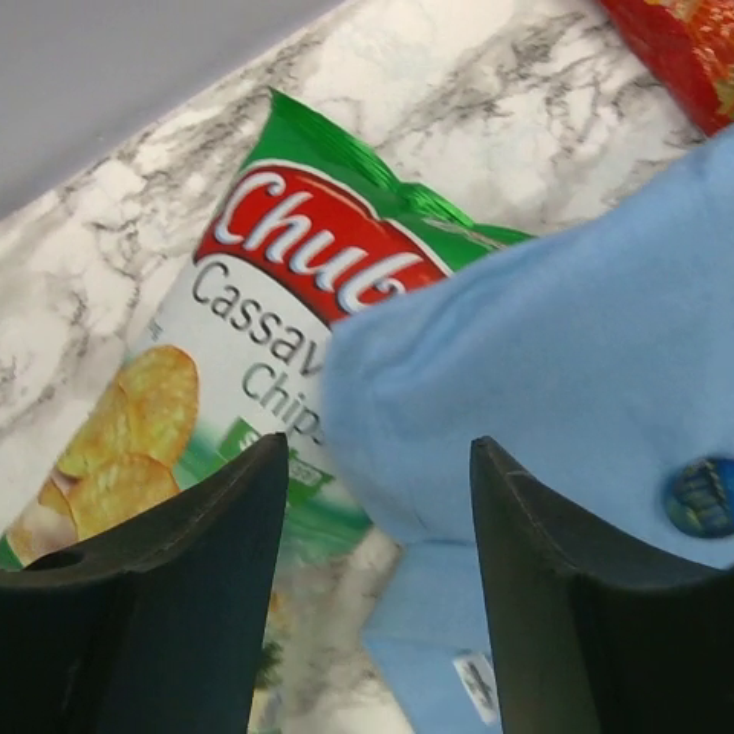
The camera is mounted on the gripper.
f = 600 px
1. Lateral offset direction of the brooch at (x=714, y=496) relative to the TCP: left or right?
Pretty sure it's right.
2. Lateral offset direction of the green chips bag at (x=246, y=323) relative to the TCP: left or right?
Pretty sure it's left.
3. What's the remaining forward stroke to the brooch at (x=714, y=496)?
4.4 cm forward.
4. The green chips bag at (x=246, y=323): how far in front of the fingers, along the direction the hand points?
The green chips bag at (x=246, y=323): 8.0 cm.
